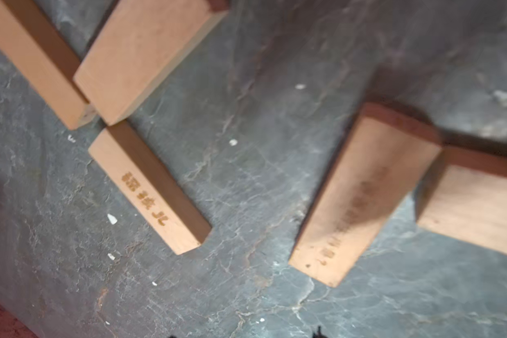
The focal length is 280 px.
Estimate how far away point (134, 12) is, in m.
0.099
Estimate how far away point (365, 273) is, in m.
0.140
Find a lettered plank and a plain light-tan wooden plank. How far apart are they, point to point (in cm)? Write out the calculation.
Lettered plank: pixel (391, 149), depth ≈ 8.9 cm
Plain light-tan wooden plank: pixel (484, 204), depth ≈ 8.7 cm
Difference across the image ≈ 3.3 cm
Depth difference = 8.9 - 8.7 = 0.2 cm
Straight-line distance = sqrt(difference across the image^2 + depth difference^2) = sqrt(3.3^2 + 0.2^2) = 3.3 cm
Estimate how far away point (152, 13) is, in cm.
9.7
